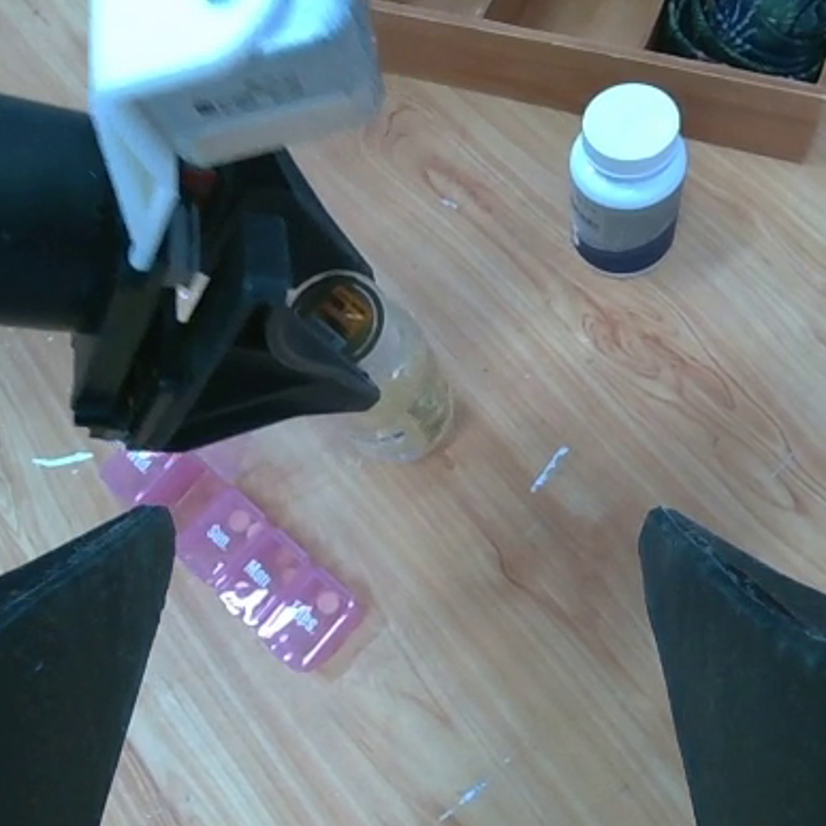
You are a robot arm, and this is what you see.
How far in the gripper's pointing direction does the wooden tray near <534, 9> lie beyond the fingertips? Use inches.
15.8 inches
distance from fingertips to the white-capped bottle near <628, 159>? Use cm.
23.9 centimeters
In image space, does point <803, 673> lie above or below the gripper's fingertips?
below
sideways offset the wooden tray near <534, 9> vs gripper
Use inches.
2.4 inches to the right
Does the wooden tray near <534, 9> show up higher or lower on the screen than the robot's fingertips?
higher
